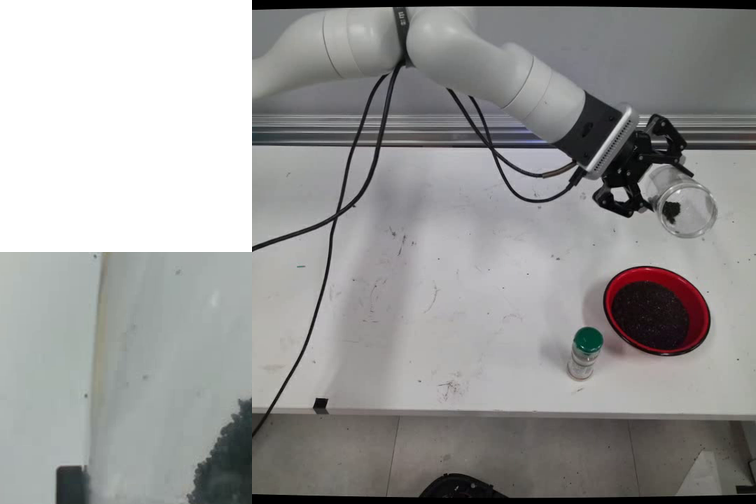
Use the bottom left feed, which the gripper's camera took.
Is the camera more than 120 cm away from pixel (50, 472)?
no
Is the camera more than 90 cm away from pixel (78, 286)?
no
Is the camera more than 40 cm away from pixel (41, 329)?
yes
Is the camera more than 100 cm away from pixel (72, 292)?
no
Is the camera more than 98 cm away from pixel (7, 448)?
no
